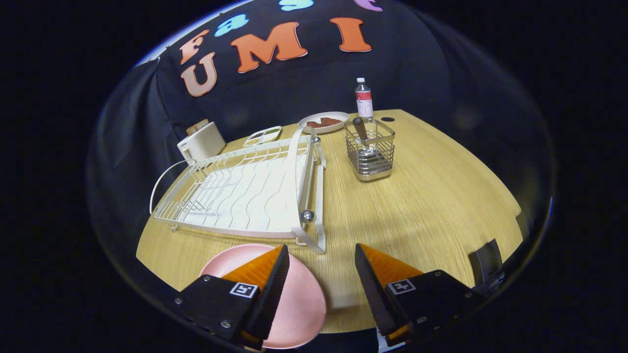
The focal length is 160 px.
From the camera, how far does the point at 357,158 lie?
0.261 m

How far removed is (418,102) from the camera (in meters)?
0.588

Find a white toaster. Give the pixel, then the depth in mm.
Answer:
(201, 142), 479 mm

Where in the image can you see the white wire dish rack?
[245,191]

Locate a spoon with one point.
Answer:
[362,135]

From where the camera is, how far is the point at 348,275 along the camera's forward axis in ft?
0.555

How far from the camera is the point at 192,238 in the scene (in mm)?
266

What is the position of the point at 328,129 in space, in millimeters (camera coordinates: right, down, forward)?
(33, -190, 471)

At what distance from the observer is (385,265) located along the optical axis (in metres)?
0.093

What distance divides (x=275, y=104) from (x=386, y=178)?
0.652m

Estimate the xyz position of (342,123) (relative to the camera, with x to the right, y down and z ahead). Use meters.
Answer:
(0.077, -0.216, 0.474)

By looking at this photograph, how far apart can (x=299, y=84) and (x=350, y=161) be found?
0.545 metres

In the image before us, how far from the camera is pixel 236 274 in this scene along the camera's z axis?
0.083 metres

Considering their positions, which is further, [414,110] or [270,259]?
[414,110]

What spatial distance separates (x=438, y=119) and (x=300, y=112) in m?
0.733

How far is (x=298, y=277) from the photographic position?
0.166 m

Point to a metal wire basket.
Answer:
(370,152)

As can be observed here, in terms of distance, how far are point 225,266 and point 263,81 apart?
793mm

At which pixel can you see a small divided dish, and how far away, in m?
[262,136], 0.578 m

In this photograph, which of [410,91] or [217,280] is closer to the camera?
[217,280]

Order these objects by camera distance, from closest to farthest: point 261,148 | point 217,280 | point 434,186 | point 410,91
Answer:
point 217,280, point 434,186, point 261,148, point 410,91

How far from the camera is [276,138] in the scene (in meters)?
0.564

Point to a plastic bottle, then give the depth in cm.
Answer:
[363, 99], 47.2 cm
